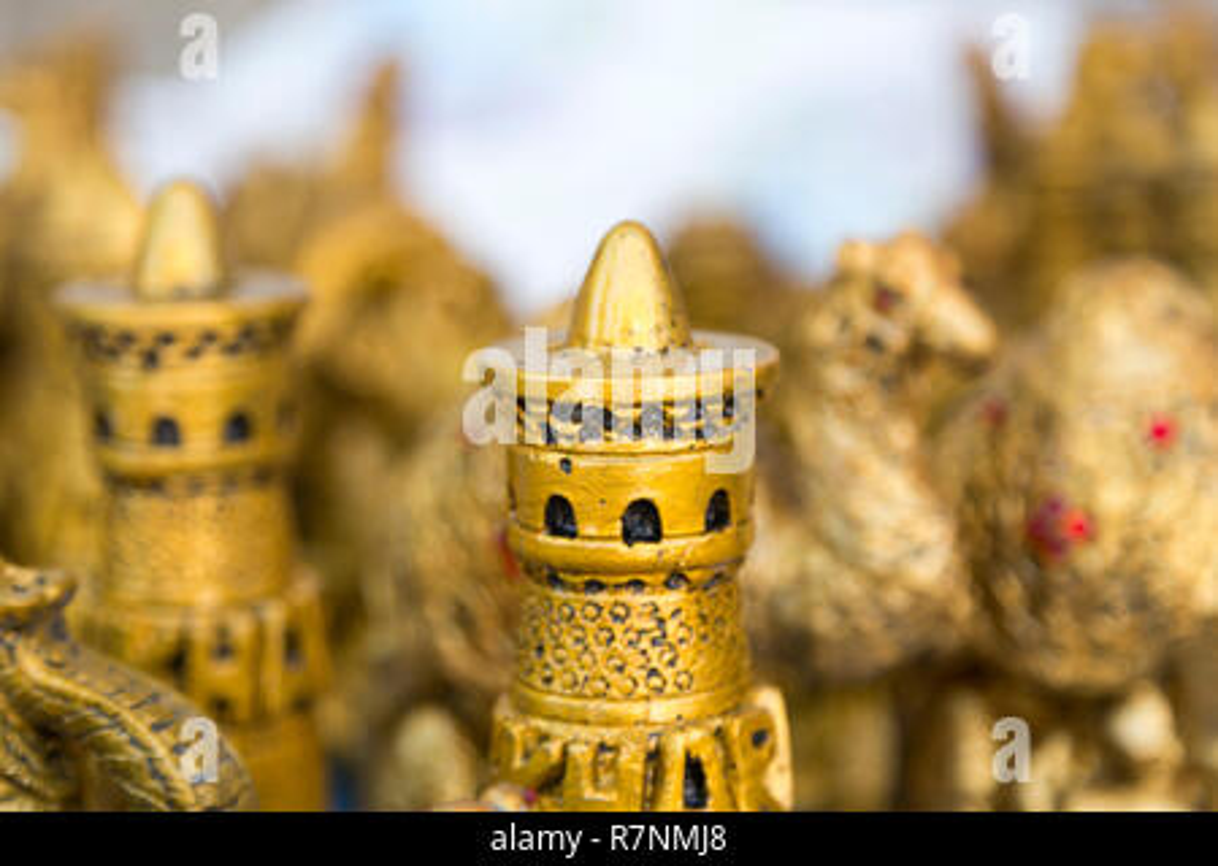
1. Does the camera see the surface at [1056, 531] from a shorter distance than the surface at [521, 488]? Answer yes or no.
No.
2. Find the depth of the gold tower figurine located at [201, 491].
Around 315 millimetres.
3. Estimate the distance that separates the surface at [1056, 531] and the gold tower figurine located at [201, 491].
Around 101 millimetres.
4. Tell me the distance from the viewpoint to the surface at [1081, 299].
Around 332 millimetres.
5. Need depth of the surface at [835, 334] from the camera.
Around 329 millimetres.
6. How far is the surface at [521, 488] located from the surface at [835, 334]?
Around 82 millimetres.
